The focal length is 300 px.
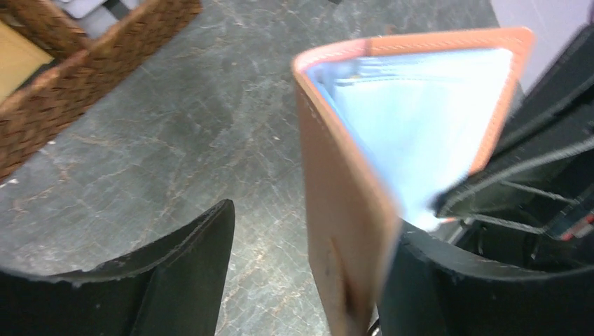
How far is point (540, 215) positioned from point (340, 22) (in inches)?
10.35

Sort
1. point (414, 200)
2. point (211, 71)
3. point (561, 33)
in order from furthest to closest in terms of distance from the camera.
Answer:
1. point (561, 33)
2. point (211, 71)
3. point (414, 200)

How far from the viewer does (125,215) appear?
0.218 metres

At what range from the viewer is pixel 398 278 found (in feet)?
0.306

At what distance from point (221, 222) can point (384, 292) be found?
0.226ft

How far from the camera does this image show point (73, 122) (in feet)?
0.677

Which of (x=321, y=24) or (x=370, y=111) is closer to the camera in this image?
(x=370, y=111)

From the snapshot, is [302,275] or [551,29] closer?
[302,275]

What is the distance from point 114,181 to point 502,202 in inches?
9.82

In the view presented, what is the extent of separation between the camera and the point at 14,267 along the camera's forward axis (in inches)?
7.36

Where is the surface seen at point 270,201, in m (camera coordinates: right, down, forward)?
(-0.029, 0.029, 0.274)

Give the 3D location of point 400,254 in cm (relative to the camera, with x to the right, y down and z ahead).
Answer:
(3.0, 2.6, 9.1)

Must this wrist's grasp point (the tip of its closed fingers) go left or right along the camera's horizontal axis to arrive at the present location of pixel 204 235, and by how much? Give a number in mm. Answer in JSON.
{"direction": "left", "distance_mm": 32}

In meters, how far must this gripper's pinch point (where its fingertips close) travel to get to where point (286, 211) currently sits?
0.135

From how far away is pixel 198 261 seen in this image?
98 mm

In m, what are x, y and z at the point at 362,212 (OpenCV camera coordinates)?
(0.019, 0.013, 0.093)

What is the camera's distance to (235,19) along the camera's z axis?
0.269 meters

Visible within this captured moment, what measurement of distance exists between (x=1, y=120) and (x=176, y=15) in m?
0.123

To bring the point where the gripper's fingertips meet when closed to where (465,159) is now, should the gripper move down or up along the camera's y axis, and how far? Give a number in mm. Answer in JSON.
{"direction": "up", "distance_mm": 23}

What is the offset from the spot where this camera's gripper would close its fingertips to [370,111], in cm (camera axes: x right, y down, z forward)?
(2.5, -3.8, -4.7)

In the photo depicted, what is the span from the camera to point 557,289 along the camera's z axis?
3.8 cm

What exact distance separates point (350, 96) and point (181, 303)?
8.1 centimetres

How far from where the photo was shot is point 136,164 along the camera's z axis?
0.734 feet

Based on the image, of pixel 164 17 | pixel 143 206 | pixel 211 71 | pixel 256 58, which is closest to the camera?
pixel 164 17

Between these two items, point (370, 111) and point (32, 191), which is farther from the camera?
point (32, 191)

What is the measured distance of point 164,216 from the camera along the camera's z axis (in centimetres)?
23.1

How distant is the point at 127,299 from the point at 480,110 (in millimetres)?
125
